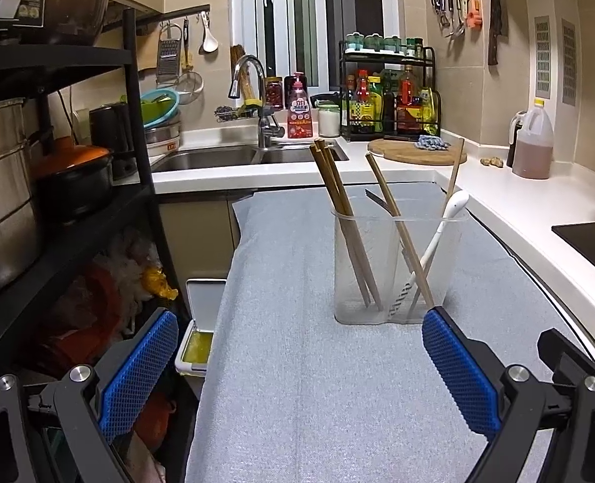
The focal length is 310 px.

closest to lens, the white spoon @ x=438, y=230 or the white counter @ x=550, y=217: the white spoon
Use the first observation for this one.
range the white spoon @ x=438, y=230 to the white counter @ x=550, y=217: 422 millimetres
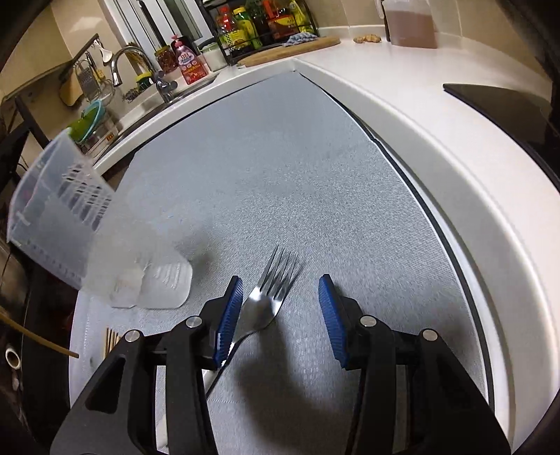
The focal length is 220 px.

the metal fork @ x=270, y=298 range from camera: 140 millimetres
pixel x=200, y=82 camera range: 752 millimetres
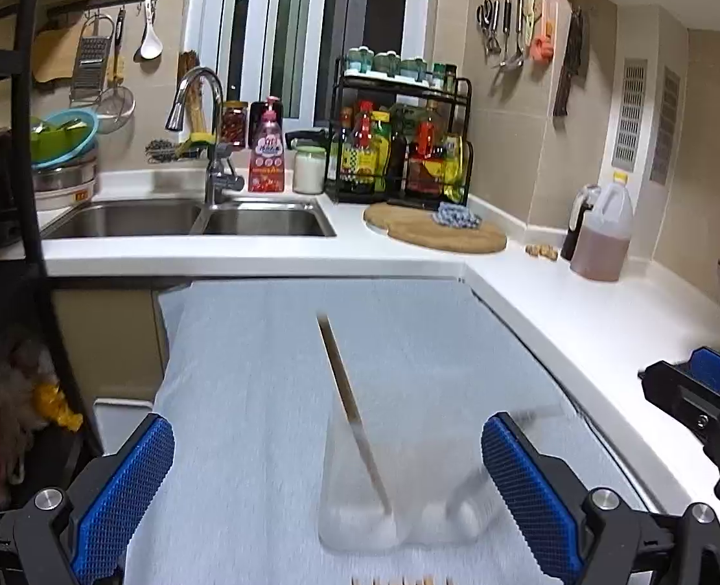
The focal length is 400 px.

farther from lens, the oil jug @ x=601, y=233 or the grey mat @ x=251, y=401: the oil jug
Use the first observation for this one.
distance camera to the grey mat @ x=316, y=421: 260 millimetres
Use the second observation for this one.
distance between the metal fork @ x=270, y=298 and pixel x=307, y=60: 458 millimetres
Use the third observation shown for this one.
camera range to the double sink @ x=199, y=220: 897 millimetres
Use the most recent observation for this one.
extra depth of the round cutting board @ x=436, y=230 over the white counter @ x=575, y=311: 254 millimetres
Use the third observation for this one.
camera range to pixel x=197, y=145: 897 millimetres
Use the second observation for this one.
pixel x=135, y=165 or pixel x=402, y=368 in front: pixel x=402, y=368
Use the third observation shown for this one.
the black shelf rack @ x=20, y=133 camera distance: 428 millimetres
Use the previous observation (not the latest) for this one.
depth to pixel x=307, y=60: 348 millimetres
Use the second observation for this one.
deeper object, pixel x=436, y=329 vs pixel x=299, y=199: pixel x=299, y=199
